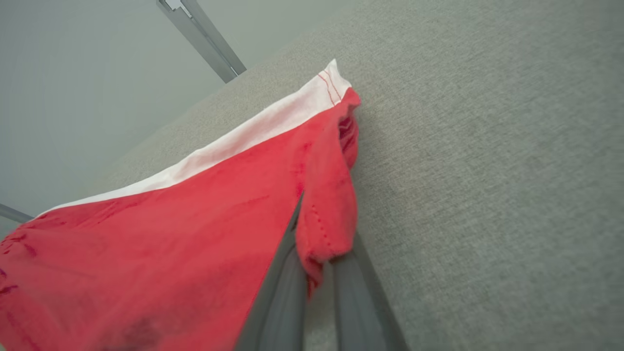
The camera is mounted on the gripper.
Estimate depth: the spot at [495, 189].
106mm
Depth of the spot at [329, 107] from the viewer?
167mm
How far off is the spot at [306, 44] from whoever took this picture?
295mm
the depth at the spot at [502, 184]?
106mm
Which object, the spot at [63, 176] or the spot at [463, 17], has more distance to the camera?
The spot at [63, 176]
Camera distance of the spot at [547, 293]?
81mm
